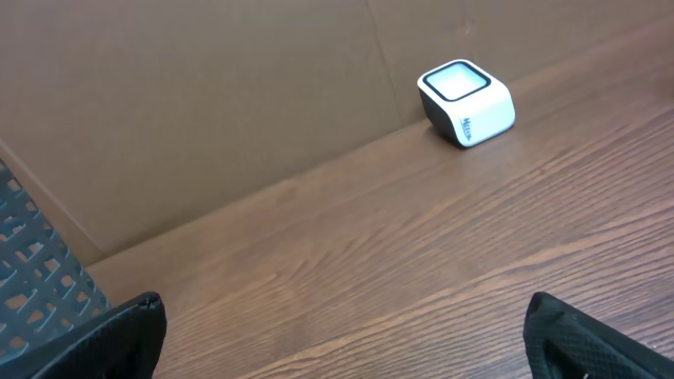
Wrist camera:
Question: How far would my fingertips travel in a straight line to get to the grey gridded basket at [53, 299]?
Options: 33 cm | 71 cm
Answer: 33 cm

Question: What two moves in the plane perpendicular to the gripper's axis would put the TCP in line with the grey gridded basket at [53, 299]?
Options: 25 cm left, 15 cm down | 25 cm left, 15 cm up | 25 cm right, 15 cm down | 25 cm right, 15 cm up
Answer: 25 cm left, 15 cm down

